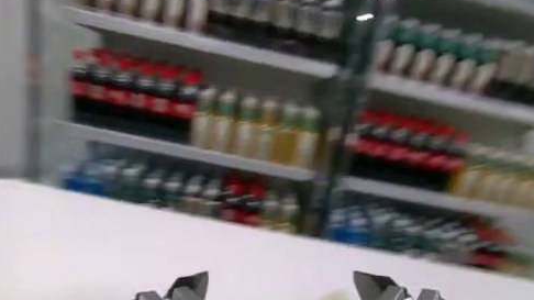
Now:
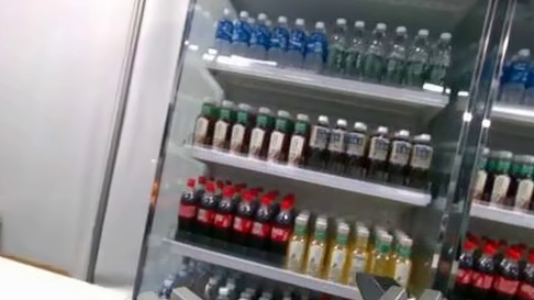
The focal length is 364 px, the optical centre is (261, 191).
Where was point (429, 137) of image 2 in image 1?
[341, 2]
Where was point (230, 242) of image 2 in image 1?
[131, 121]
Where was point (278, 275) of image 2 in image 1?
[186, 153]
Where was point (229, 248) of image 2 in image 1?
[131, 128]
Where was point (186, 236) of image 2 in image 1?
[85, 118]
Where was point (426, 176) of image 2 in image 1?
[333, 46]
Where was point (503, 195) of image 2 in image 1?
[402, 66]
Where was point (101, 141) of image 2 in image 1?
out of view
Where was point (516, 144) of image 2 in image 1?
[422, 13]
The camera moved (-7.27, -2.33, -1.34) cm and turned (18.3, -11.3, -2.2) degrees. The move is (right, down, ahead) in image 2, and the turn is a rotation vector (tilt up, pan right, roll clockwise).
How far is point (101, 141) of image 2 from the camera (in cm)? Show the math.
Match in image 1: out of view, so can't triangulate
Estimated depth ≈ 212.9 cm
